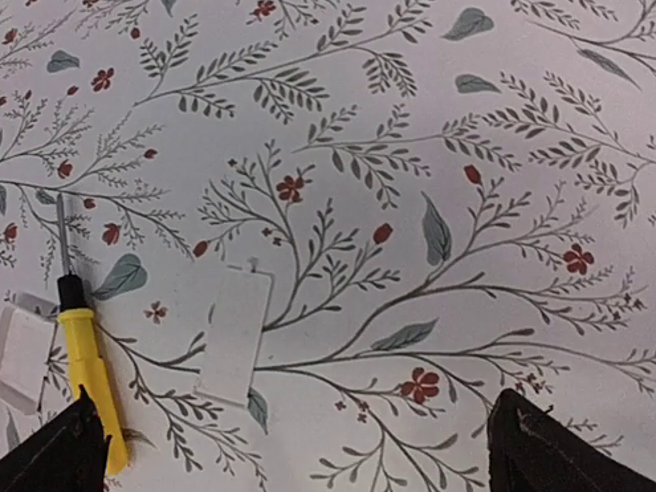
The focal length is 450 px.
The screwdriver lies roughly one hundred forty millimetres from the fingertips.
